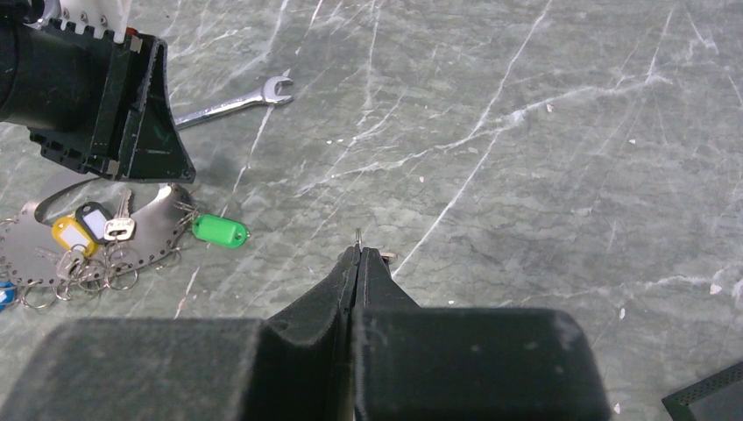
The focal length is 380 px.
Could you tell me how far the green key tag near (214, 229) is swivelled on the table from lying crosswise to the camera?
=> ~16 deg
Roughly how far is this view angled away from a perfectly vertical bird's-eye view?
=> ~20 deg
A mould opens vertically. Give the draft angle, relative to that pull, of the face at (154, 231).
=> ~88 deg
